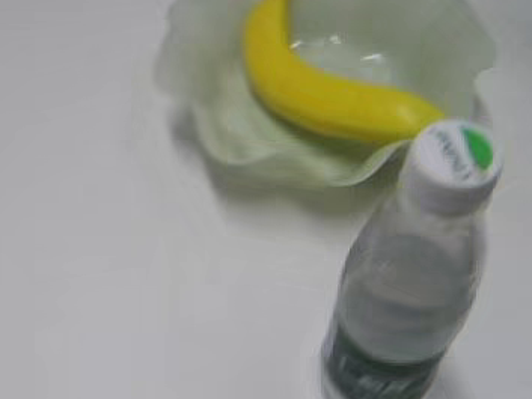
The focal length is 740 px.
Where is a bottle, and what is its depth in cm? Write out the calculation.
Location: (413, 264)
Edges: (348, 253), (473, 294)
Size in the image = sqrt((473 - 348)^2 + (294 - 253)^2) = 132 px
True size ≈ 5.1 cm
Distance = focal length * true size / size in the image = 740 * 5.1 / 132 = 28.6 cm
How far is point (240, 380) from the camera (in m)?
0.395
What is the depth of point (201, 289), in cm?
42.9
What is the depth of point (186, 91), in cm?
46.6
